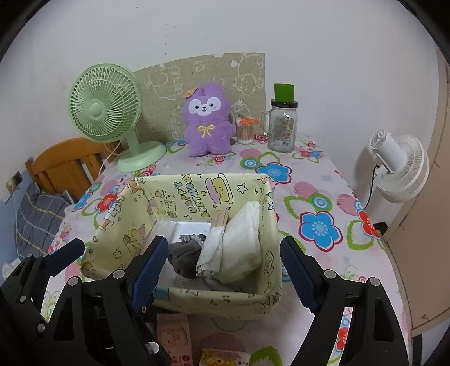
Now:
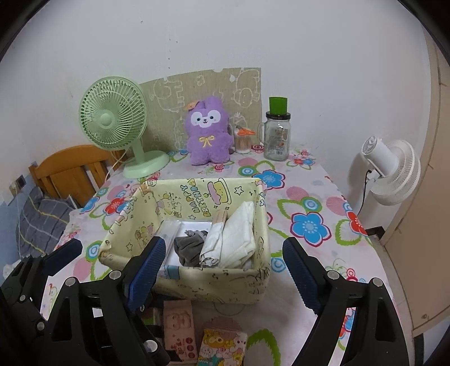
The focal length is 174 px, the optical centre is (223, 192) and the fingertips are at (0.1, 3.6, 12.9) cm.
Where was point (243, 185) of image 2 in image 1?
[247, 182]
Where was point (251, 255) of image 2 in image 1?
[255, 268]
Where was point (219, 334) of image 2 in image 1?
[219, 354]
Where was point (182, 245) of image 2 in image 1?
[176, 254]
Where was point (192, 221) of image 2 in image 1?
[189, 221]
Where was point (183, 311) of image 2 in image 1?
[179, 326]
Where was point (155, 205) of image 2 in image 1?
[147, 204]
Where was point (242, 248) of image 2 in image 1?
[246, 259]
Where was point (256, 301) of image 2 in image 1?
[261, 318]
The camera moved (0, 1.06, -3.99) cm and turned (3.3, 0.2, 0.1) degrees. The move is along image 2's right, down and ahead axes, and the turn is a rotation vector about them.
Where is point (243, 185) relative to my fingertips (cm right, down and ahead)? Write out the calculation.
In image 1: (247, 182)
Lens distortion: small
Corrected for the turn = (247, 182) rotated by (-3.3, -0.2, -0.1) degrees = (246, 192)
Shift in y = 192 - 185 = 7 px, too small to triangulate
Estimated depth ≈ 25.9 cm
Right of the camera = (x - centre x) · depth / focal length = (243 - 223) · 25.9 / 174 = 3.0 cm
Down from the camera = (y - centre y) · depth / focal length = (185 - 192) · 25.9 / 174 = -1.0 cm
Offset = (right, down, depth) - fingertips = (3.0, -1.0, 25.9) - (0.1, 3.6, 12.9) = (2.9, -4.6, 13.0) cm
Would closing now pinch that exact spot? no
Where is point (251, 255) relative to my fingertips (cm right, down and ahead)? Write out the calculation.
In image 1: (255, 268)
Lens distortion: too large to triangulate
Estimated depth ≈ 19.8 cm
Right of the camera ≈ 3.3 cm
Down from the camera ≈ 7.5 cm
Offset = (right, down, depth) - fingertips = (3.3, 7.5, 19.8) - (0.1, 3.6, 12.9) = (3.2, 3.9, 6.9) cm
Would closing now pinch that exact spot? no
